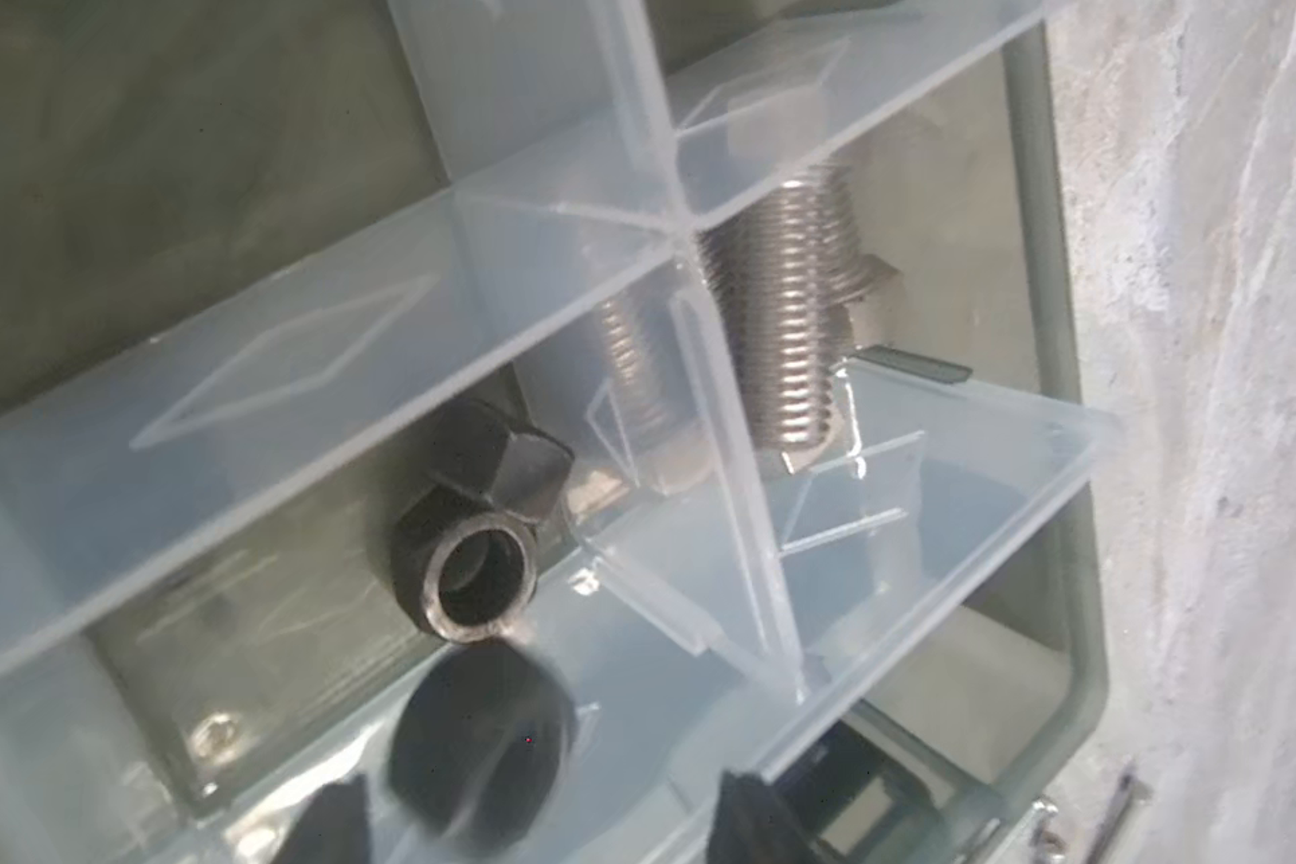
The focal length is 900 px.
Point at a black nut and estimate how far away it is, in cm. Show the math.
Position in the image: (459, 546)
Endpoints: (391, 544), (531, 596)
Apparent span = sqrt((531 - 391)**2 + (596 - 544)**2) = 149 px
True span ~ 2.4 cm
Distance from the camera = focal length * true span / apparent span = 900 * 2.4 / 149 = 14.5 cm
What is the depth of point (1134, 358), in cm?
25.4
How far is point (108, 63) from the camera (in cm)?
11.2
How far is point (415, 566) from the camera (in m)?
0.14
